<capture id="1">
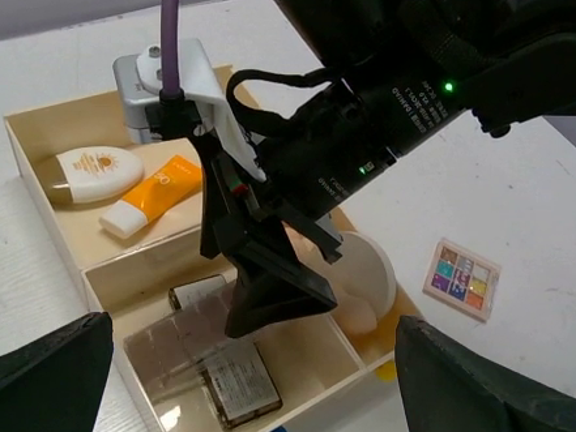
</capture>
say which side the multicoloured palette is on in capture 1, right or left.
right
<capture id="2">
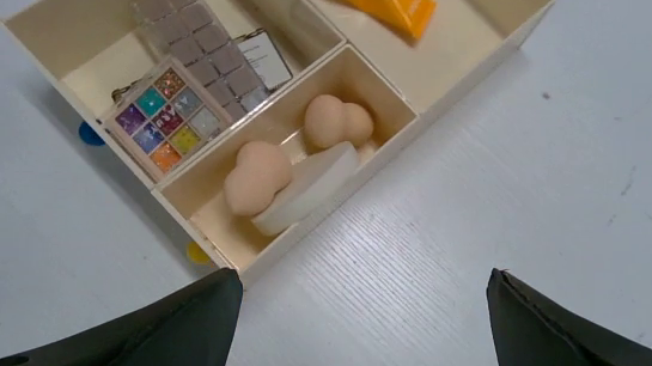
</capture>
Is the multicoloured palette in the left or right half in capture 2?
left
